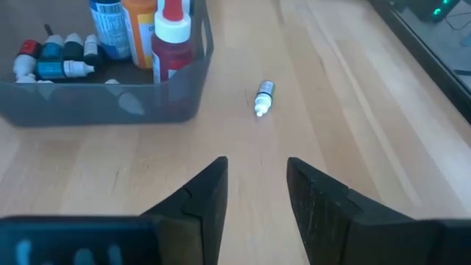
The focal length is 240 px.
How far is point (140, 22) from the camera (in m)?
0.227
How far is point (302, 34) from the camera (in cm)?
39.0
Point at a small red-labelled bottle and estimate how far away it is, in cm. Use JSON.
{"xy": [172, 54], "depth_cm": 18.7}
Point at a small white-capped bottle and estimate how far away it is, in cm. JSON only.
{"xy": [263, 98], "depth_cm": 26.2}
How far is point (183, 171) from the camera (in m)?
0.209
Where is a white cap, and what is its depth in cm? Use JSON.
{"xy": [77, 69], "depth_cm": 23.6}
